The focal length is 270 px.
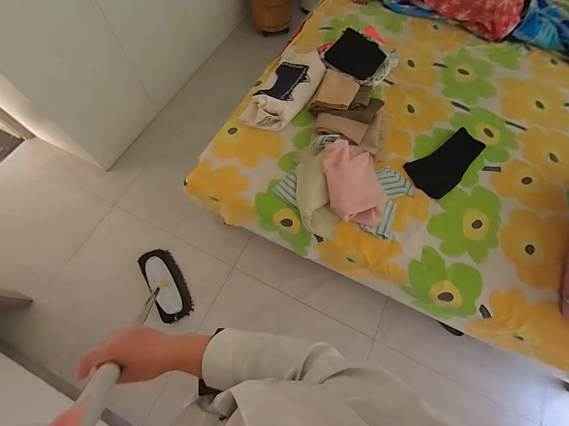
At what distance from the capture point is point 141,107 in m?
1.771

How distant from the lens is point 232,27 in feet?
6.689

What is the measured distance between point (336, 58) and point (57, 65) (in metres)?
1.440

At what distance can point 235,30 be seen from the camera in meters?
2.055

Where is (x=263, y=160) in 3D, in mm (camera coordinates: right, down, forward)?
(-88, -218, 1119)

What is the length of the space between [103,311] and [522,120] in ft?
8.226

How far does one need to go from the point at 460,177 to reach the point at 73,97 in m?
2.009

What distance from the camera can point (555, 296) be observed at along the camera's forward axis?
93.1 cm

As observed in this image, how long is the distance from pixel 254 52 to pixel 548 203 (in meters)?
2.065

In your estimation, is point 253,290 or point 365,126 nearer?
point 365,126

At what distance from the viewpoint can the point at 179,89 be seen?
78.80 inches

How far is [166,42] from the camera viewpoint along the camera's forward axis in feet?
5.946

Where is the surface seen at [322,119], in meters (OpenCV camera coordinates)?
(0.160, -0.396, 1.150)

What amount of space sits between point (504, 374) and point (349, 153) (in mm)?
1354

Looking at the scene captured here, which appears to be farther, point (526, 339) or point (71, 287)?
point (71, 287)

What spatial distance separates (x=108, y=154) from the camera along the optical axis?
1.673 m

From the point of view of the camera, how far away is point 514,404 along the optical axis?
134.2cm

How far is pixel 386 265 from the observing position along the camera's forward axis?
997mm

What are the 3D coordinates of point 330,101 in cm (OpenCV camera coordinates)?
(20.0, -48.7, 119.1)

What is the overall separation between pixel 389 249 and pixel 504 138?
822 mm

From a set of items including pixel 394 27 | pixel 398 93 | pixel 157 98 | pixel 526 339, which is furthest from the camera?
pixel 157 98

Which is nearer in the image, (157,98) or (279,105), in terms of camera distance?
(279,105)

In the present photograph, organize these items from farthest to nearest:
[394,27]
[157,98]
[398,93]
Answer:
[157,98] → [394,27] → [398,93]
